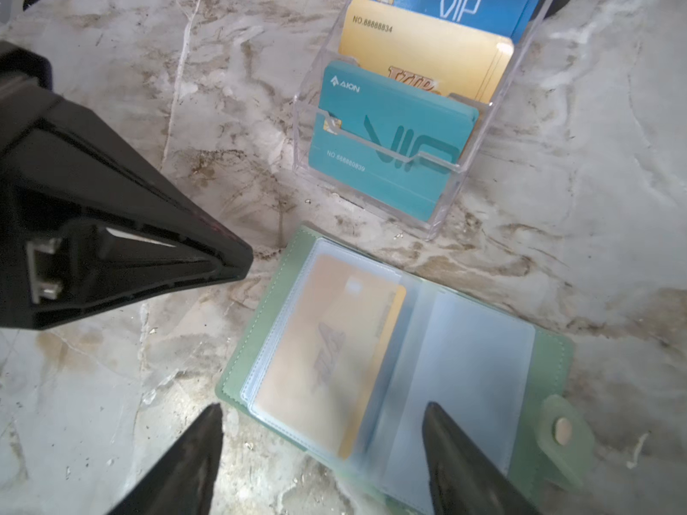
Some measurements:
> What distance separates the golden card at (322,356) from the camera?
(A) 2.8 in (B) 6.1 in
B
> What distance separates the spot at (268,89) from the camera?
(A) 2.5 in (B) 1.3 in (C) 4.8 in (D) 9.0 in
D
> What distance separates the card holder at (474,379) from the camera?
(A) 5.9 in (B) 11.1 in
A
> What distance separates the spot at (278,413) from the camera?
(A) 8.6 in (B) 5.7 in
B
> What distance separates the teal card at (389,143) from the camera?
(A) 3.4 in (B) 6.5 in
B
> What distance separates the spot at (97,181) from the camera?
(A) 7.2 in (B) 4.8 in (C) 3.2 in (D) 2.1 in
C
